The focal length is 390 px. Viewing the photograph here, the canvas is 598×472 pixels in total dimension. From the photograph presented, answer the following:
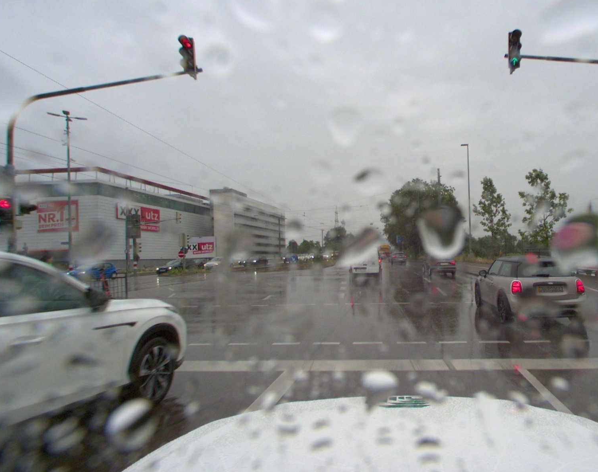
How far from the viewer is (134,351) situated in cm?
400

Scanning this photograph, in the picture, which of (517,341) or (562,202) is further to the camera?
(562,202)

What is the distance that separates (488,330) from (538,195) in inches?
863

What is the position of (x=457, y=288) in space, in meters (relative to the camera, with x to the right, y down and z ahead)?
(9.45, 3.07, 21.56)

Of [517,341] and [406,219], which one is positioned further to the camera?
[406,219]

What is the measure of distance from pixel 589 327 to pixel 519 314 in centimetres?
142

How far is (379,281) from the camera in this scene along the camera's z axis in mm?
19349

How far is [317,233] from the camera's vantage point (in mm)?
35960

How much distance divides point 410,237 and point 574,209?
47.6 meters

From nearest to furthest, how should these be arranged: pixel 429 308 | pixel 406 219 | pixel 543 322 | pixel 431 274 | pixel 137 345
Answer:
pixel 137 345, pixel 543 322, pixel 429 308, pixel 431 274, pixel 406 219

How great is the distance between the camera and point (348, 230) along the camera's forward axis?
1976cm

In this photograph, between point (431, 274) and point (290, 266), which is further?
point (290, 266)

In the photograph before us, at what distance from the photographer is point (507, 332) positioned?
670cm

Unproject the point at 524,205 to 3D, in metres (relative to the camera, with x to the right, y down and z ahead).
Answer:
(15.15, -2.11, 23.44)

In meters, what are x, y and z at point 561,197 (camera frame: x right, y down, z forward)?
(17.24, -2.57, 22.40)

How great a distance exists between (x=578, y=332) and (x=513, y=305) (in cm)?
127

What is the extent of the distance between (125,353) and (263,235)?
105 feet

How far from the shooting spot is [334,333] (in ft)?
24.6

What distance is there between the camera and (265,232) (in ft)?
118

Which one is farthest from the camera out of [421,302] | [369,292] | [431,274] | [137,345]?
[431,274]

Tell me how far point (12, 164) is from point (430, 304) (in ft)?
36.8

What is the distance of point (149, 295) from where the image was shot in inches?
163

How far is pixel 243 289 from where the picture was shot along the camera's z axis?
59.3ft
